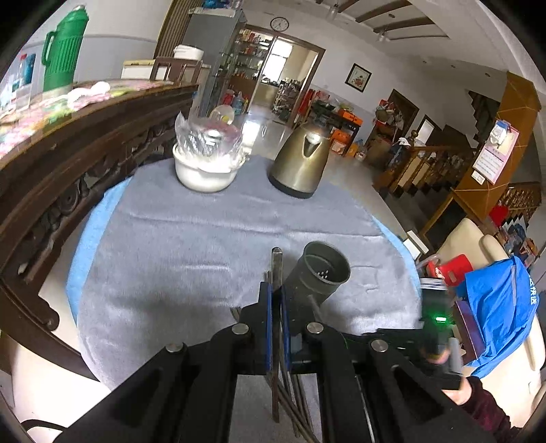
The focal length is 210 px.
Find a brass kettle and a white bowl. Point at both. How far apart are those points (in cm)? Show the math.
Brass kettle: at (302, 160), depth ≈ 57.3 cm
White bowl: at (205, 170), depth ≈ 43.1 cm
Gap across the image ≈ 24.5 cm
Depth gap = 57.3 - 43.1 = 14.2 cm
Total distance = √(gap across the image² + depth gap²) = √(24.5² + 14.2²) = 28.3 cm
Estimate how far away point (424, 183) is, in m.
2.79
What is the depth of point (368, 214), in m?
0.75
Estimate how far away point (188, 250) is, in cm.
36.0
